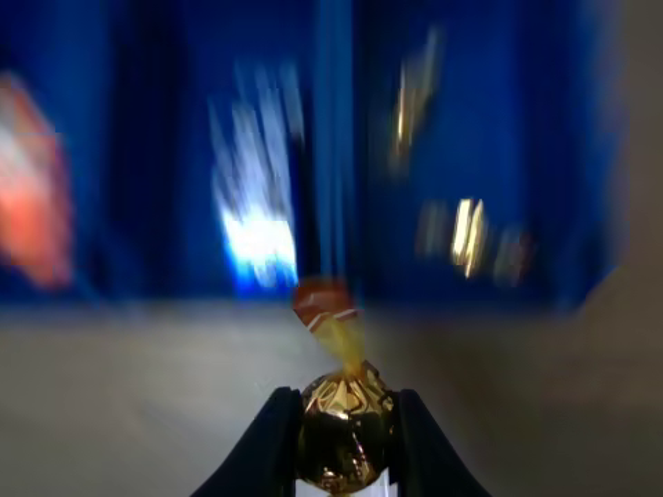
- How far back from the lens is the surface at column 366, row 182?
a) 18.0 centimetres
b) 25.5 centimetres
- b
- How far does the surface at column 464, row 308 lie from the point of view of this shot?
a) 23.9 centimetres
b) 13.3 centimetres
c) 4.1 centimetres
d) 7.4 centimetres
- a
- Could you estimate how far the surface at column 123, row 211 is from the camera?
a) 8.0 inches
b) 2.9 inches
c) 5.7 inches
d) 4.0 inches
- a
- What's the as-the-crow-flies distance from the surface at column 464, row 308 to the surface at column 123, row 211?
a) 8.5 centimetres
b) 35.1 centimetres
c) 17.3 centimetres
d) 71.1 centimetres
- c
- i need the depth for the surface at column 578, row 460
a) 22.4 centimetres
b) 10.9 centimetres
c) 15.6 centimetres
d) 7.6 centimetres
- a
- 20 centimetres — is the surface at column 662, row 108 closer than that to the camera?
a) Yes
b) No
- b
